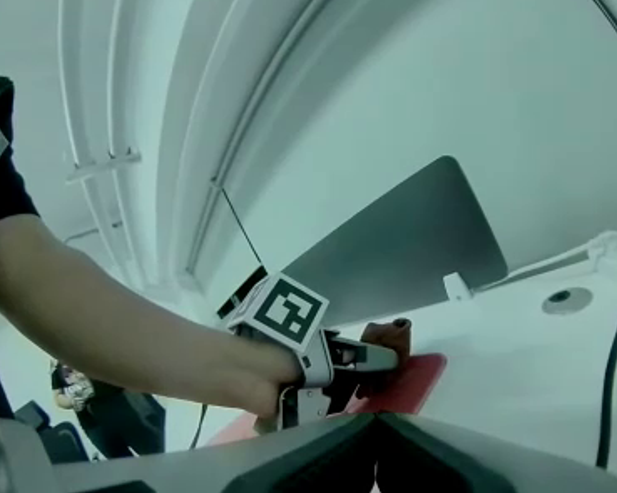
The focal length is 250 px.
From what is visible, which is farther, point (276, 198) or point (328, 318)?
point (276, 198)

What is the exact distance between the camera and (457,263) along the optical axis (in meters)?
0.402

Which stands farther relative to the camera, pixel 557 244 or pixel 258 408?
pixel 557 244

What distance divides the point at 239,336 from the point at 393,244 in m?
0.364

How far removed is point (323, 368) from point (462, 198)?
13.37 inches

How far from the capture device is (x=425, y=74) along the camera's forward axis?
22.63 inches

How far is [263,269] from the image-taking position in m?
1.607

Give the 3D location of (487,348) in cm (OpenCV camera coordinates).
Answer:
(20.9, 12.0, 23.4)

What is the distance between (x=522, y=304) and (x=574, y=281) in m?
0.083

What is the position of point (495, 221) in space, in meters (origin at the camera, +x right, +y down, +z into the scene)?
(0.475, -0.081, 0.540)

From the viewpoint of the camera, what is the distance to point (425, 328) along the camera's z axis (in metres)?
0.392

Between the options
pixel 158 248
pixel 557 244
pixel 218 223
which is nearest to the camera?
pixel 557 244

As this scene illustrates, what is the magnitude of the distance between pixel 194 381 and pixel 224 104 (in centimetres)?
125.2

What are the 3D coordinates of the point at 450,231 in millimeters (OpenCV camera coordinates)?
(244, -32, 395)

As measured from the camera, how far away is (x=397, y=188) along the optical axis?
45.0 cm

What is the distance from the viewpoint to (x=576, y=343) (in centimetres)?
14.2

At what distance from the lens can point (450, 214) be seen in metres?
0.386

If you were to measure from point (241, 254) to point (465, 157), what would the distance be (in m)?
1.496

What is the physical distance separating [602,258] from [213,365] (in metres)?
0.455

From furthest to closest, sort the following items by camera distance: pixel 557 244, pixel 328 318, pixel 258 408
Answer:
pixel 328 318 → pixel 557 244 → pixel 258 408

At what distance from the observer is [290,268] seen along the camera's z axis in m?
0.806

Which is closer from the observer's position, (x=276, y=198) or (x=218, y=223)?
(x=276, y=198)

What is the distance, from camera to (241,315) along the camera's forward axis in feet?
0.797
